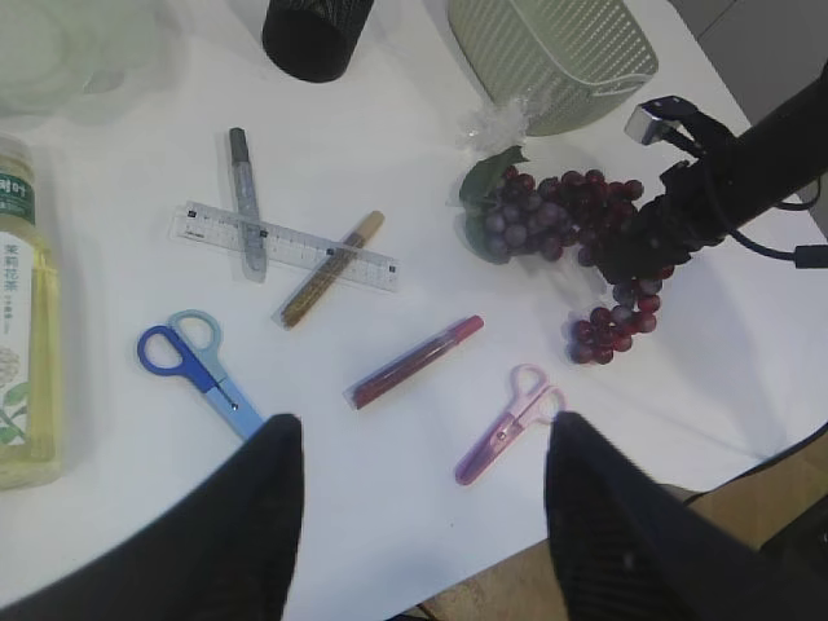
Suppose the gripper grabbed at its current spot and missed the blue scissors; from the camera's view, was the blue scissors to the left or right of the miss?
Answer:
left
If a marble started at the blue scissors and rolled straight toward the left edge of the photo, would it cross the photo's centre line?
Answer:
no
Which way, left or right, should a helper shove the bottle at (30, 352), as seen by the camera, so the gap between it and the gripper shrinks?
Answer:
right
